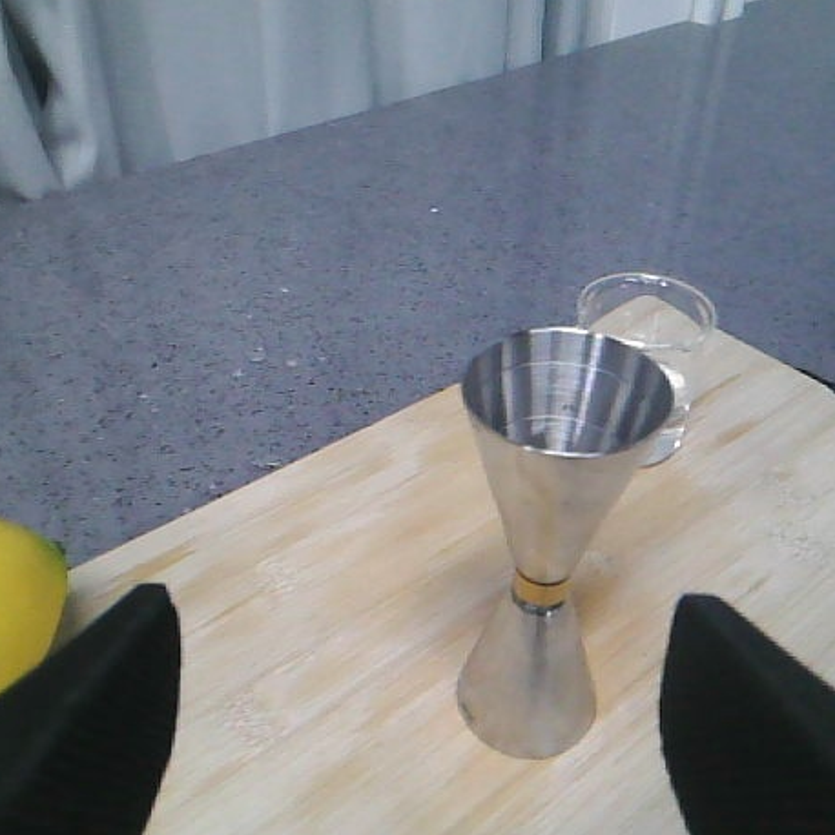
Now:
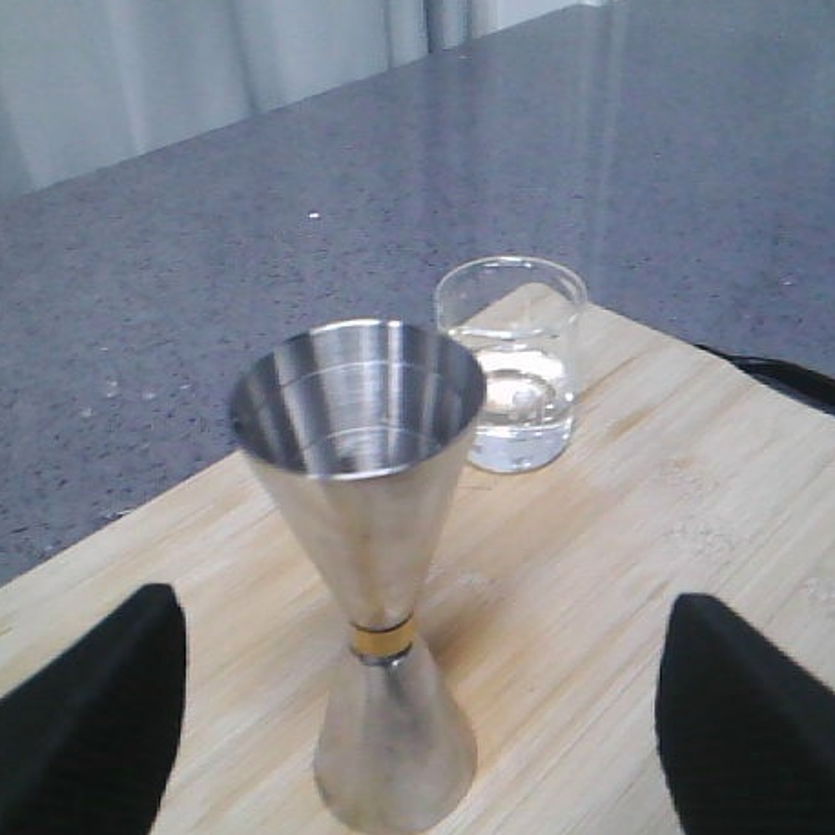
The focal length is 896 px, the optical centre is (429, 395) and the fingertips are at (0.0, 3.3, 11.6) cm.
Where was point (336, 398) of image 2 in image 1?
[539, 388]
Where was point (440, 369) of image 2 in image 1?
[634, 379]
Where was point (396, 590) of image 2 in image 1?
[568, 552]
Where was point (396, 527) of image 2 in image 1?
[586, 499]
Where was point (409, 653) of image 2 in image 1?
[561, 608]
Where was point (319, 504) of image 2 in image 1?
[534, 470]
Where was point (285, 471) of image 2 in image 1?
[502, 439]
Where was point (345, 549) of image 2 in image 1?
[540, 511]
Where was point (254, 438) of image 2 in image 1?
[475, 408]
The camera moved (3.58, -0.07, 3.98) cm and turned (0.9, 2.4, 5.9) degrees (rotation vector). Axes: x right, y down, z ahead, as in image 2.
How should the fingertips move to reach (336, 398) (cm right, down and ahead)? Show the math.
Match in image 1: (539, 388)
Lens distortion: small
Without the rotation = (539, 388) rotated by (-0.9, -2.4, -5.9) degrees = (501, 393)
Shift in x = 501 - 336 = 165 px
Pixels from centre = 501 - 429 = 72 px
Depth = (focal length * move right - pixels from centre * move ahead) / shift = (896 * 3.58 - 72 * 3.98) / 165 = (3207.68 - 286.56) / 165 = 2921.12 / 165 = 17.7 cm
Right of the camera = (x - centre x) * depth / focal length = (336 - 429) * 17.7 / 896 = -1.8 cm
Down from the camera = (y - centre y) * depth / focal length = (398 - 395) * 17.7 / 896 = 0.1 cm
Offset = (right, down, depth) - fingertips = (-1.8, 0.1, 17.7) - (0.0, 3.3, 11.6) = (-1.8, -3.2, 6.1) cm
Between the fingers? no
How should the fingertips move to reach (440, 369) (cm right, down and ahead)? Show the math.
Match in image 1: (634, 379)
Lens distortion: small
Without the rotation = (634, 379) rotated by (-0.9, -2.4, -5.9) degrees = (593, 374)
Shift in x = 593 - 440 = 153 px
Pixels from centre = 593 - 429 = 164 px
Depth = (focal length * move right - pixels from centre * move ahead) / shift = (896 * 3.58 - 164 * 3.98) / 153 = (3207.68 - 652.72) / 153 = 2554.96 / 153 = 16.7 cm
Right of the camera = (x - centre x) * depth / focal length = (440 - 429) * 16.7 / 896 = 0.2 cm
Down from the camera = (y - centre y) * depth / focal length = (369 - 395) * 16.7 / 896 = -0.5 cm
Offset = (right, down, depth) - fingertips = (0.2, -0.5, 16.7) - (0.0, 3.3, 11.6) = (0.2, -3.8, 5.1) cm
Between the fingers? no
